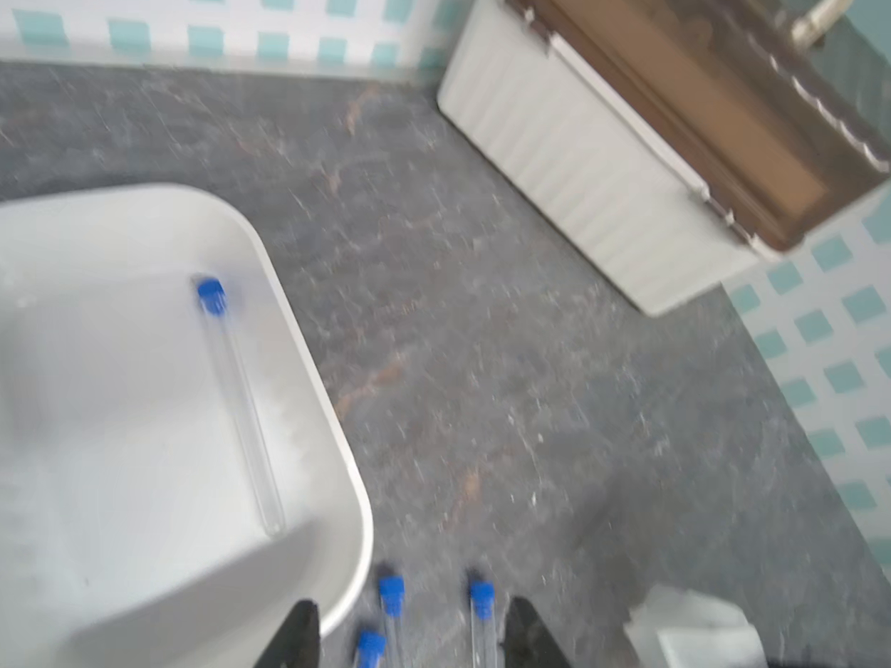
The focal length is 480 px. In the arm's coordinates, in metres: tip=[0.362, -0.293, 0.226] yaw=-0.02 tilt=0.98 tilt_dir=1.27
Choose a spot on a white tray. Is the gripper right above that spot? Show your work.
White tray: pixel (127, 585)
Where the gripper would land: (264, 613)
Offset right in the picture ~ -0.072 m
Offset up in the picture ~ 0.014 m
Picture right, in the arm's axes = (cos(yaw), sin(yaw)) = (cos(-0.02), sin(-0.02)) = (1.000, -0.020)
Picture up, in the arm's axes = (-sin(yaw), cos(yaw)) = (0.020, 1.000)
Move = offset right * picture right + offset up * picture up = -0.072 * (1.000, -0.020) + 0.014 * (0.020, 1.000) = (-0.072, 0.015) m
New position = tip + move = (0.362, -0.293) + (-0.072, 0.015) = (0.290, -0.278) m
Distance to move = sqrt((-0.072)**2 + 0.015**2) = 0.074 m
Lined up (within 0.02 m)? 0.074 >= 0.02, so no
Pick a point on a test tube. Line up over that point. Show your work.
Test tube: pixel (218, 314)
Where the gripper would land: (264, 613)
Offset right in the picture ~ -0.052 m
Offset up in the picture ~ 0.170 m
Picture right, in the arm's axes = (cos(yaw), sin(yaw)) = (cos(-0.02), sin(-0.02)) = (1.000, -0.020)
Picture up, in the arm's axes = (-sin(yaw), cos(yaw)) = (0.020, 1.000)
Move = offset right * picture right + offset up * picture up = -0.052 * (1.000, -0.020) + 0.170 * (0.020, 1.000) = (-0.049, 0.171) m
New position = tip + move = (0.362, -0.293) + (-0.049, 0.171) = (0.313, -0.122) m
Distance to move = sqrt((-0.049)**2 + 0.171**2) = 0.178 m
Lined up before moving (within 0.02 m)? 0.178 >= 0.02, so no
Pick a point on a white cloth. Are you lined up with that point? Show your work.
White cloth: pixel (697, 644)
Where the gripper would land: (264, 613)
Offset right in the picture ~ 0.220 m
Offset up in the picture ~ -0.014 m
Picture right, in the arm's axes = (cos(yaw), sin(yaw)) = (cos(-0.02), sin(-0.02)) = (1.000, -0.020)
Picture up, in the arm's axes = (-sin(yaw), cos(yaw)) = (0.020, 1.000)
Move = offset right * picture right + offset up * picture up = 0.220 * (1.000, -0.020) + (-0.014) * (0.020, 1.000) = (0.220, -0.018) m
New position = tip + move = (0.362, -0.293) + (0.220, -0.018) = (0.582, -0.311) m
Distance to move = sqrt(0.220**2 + (-0.018)**2) = 0.221 m
Lined up (within 0.02 m)? 0.221 >= 0.02, so no
